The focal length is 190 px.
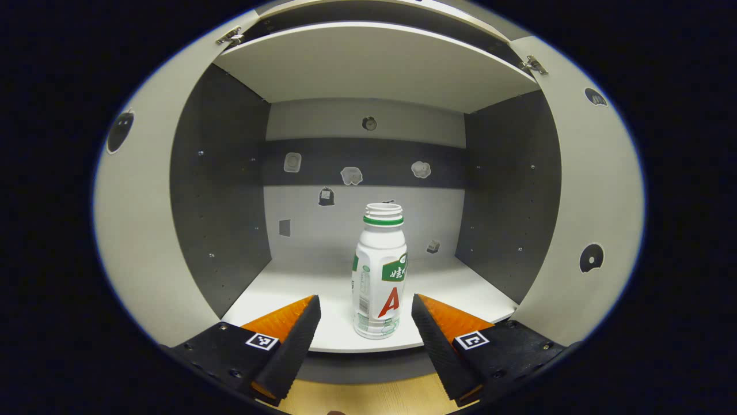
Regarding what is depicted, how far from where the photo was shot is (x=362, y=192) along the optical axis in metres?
0.409

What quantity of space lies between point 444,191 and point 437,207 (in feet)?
0.161

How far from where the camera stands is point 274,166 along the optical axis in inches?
14.56

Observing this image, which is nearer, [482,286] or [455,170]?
[482,286]

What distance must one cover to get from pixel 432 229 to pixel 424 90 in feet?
1.223

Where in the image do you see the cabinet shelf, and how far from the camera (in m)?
(339,339), 0.191 m

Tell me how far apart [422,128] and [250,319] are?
21.89 inches

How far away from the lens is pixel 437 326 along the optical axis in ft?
0.278

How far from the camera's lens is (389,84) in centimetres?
28.3

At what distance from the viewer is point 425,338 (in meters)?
0.088

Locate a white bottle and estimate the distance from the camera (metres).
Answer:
(380, 270), 0.162 metres

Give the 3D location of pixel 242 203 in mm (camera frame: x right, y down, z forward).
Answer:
(-233, -16, 288)

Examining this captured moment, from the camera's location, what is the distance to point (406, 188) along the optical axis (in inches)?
16.40

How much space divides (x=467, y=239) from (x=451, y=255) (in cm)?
8.7

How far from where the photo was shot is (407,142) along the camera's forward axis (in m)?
0.394

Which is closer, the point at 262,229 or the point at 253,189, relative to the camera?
the point at 253,189

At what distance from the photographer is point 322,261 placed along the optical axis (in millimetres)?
436

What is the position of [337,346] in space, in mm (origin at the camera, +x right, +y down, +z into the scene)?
(-40, 203, 178)
